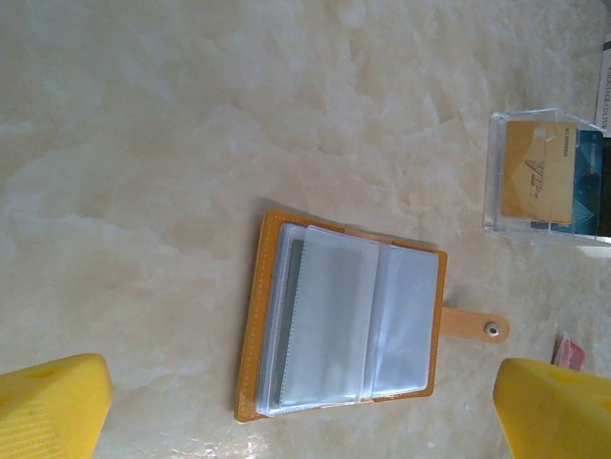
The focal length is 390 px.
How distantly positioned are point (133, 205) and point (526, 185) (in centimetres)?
31.3

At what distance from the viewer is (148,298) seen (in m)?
0.164

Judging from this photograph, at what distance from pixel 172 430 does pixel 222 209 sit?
0.338 ft

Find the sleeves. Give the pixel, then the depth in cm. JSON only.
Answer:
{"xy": [350, 320], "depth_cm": 22.3}

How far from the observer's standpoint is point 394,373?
0.803ft

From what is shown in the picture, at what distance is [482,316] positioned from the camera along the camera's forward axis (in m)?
0.286

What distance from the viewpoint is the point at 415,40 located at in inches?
10.94

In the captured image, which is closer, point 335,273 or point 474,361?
point 335,273

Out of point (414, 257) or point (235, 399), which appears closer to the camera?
point (235, 399)

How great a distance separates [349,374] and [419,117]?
7.24 inches

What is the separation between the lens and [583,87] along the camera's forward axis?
1.585 ft

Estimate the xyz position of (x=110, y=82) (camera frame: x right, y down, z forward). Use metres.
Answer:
(-0.080, -0.060, 0.156)

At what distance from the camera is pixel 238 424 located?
0.189m

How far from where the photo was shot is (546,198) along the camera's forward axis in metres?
0.328

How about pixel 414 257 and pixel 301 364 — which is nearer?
pixel 301 364

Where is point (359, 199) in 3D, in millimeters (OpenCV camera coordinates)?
(33, -19, 242)

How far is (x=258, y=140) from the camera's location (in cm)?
19.9

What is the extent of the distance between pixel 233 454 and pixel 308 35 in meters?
0.226
